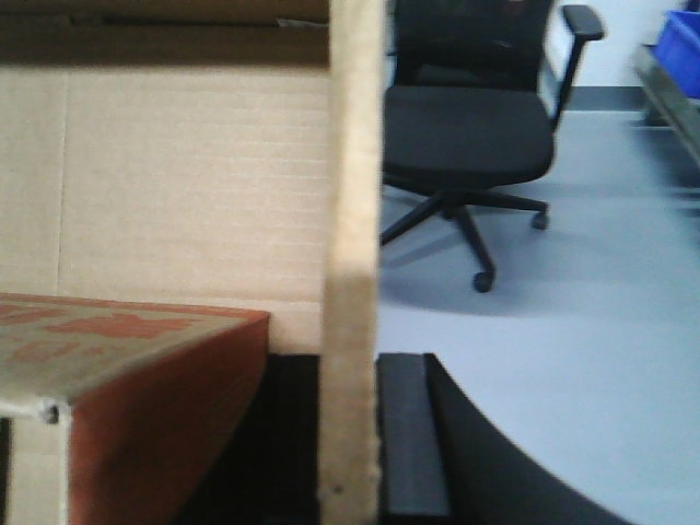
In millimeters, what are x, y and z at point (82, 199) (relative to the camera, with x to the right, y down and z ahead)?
(-131, -23, 268)

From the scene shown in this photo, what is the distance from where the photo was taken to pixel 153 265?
0.266 metres

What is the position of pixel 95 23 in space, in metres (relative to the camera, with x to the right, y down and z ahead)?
(-0.127, -0.111, 0.272)

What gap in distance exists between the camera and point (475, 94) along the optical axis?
125.4 cm

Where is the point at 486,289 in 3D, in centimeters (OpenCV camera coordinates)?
(30.9, 9.8, 122.9)

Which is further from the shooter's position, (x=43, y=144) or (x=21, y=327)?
(x=43, y=144)

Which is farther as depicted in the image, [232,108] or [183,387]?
[232,108]

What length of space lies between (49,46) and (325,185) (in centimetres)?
15.8

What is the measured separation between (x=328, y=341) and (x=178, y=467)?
12.6 centimetres

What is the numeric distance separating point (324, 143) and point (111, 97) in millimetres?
109

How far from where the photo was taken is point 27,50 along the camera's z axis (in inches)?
10.74

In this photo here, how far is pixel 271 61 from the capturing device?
0.266 meters

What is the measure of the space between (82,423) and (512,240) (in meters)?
1.328

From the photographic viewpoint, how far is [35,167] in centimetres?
27.1

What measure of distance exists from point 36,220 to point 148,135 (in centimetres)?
7.0

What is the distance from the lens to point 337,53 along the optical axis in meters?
0.093

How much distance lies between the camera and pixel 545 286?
1.084m

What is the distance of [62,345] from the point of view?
0.168m

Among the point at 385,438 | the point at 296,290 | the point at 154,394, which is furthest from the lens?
the point at 296,290

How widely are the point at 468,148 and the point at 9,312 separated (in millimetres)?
1016

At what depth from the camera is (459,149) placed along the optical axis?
1.122 meters

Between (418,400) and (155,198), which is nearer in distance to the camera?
(418,400)

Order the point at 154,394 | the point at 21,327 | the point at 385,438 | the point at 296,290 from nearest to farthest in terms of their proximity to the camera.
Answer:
the point at 385,438 < the point at 154,394 < the point at 21,327 < the point at 296,290
